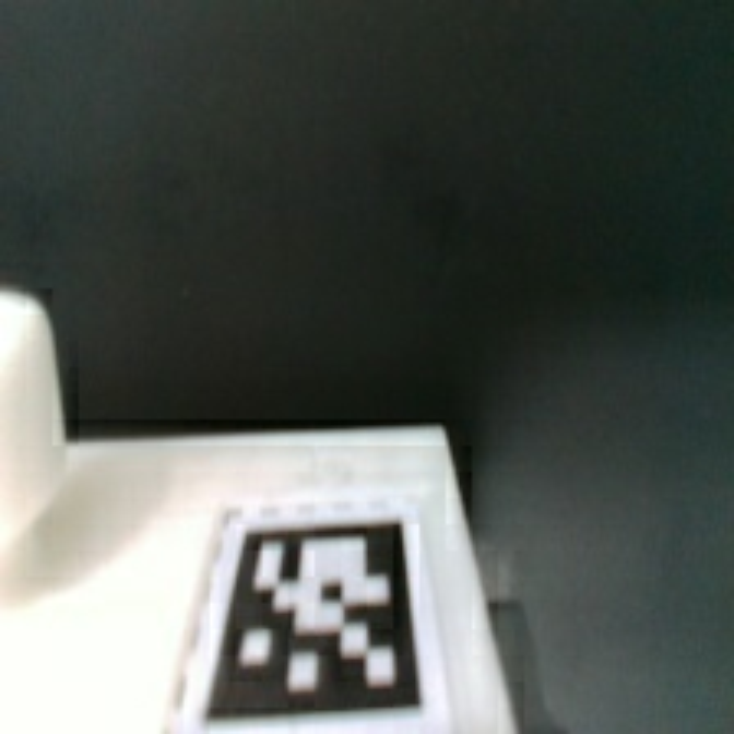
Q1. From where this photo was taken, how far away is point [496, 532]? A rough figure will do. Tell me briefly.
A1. The camera sees point [496, 532] at a depth of 10cm.

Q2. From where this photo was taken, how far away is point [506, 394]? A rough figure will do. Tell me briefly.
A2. The camera sees point [506, 394] at a depth of 9cm.

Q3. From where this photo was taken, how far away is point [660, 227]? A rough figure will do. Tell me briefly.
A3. The camera sees point [660, 227] at a depth of 9cm.

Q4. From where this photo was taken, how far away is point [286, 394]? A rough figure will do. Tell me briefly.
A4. The camera sees point [286, 394] at a depth of 9cm.

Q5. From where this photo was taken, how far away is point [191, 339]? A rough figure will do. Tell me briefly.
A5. The camera sees point [191, 339] at a depth of 9cm.

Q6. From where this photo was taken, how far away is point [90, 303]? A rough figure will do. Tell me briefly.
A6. The camera sees point [90, 303] at a depth of 9cm.

